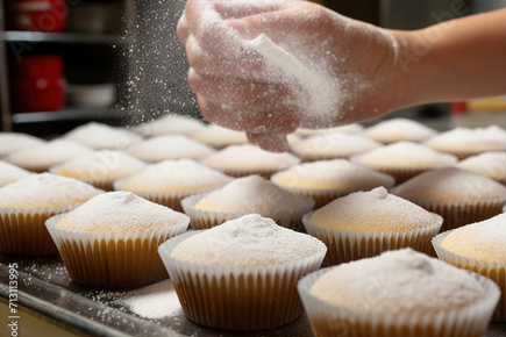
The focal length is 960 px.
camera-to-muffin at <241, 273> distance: 40.3 centimeters
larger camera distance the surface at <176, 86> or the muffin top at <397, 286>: the surface at <176, 86>
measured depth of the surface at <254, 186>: 51.9 centimeters
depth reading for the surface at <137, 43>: 46.6 centimeters
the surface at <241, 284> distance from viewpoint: 40.6 centimeters
